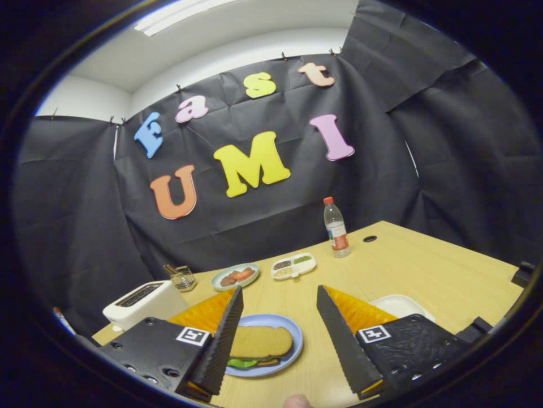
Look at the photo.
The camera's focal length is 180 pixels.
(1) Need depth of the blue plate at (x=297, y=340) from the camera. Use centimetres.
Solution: 22.8 cm
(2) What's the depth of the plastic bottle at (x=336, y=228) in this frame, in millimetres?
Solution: 562 mm
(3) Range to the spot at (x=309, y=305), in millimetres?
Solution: 360 mm
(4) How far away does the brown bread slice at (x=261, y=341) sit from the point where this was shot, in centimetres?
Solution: 23.7 cm
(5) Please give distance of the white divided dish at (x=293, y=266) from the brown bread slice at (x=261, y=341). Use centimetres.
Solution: 39.2 cm
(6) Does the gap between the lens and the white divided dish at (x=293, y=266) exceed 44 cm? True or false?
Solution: True
